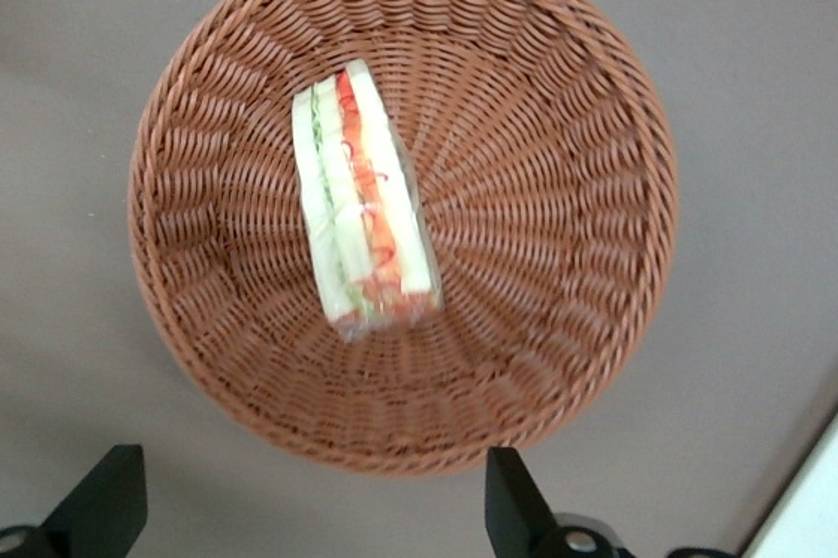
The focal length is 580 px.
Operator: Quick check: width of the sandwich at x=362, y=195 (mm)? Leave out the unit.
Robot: 52
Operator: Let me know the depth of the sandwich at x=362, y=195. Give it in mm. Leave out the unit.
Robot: 257
